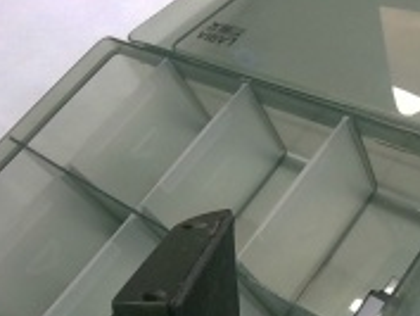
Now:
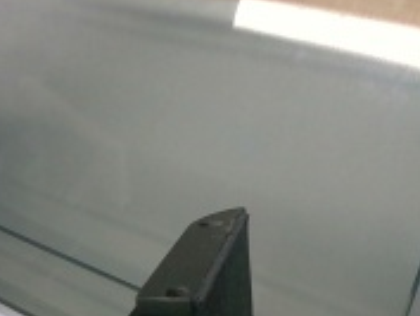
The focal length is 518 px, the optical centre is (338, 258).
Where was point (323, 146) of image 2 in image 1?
out of view
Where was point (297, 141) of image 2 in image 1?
out of view
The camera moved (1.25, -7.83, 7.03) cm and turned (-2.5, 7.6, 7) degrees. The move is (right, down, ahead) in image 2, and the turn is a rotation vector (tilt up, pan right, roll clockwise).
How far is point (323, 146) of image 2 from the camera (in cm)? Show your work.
Match in image 1: out of view, so can't triangulate
Depth ~ 15.8 cm
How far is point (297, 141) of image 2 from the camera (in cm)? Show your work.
Match in image 1: out of view, so can't triangulate
Depth ~ 16.1 cm
